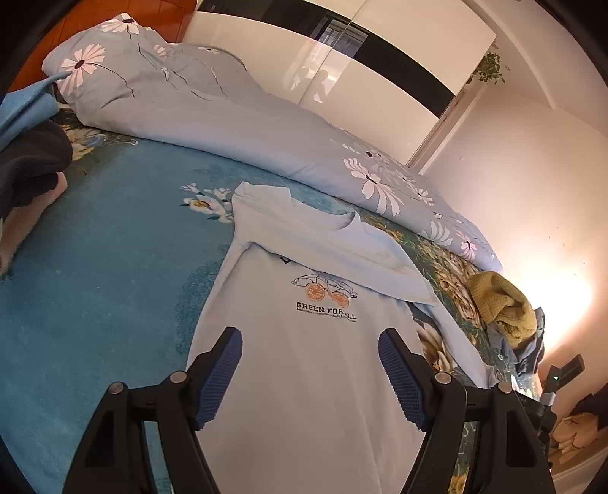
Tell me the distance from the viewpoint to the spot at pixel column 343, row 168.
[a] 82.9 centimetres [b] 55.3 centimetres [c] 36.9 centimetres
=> b
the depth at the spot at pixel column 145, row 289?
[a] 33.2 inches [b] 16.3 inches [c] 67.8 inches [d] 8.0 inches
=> d
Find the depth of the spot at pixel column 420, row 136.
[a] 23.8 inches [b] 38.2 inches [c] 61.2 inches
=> c
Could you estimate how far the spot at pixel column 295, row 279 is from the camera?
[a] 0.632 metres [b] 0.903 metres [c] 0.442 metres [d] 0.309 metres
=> d
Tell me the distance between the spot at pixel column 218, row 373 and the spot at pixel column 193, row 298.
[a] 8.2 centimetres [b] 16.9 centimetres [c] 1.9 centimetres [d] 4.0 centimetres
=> b
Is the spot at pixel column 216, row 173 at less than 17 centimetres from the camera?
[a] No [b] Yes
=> a
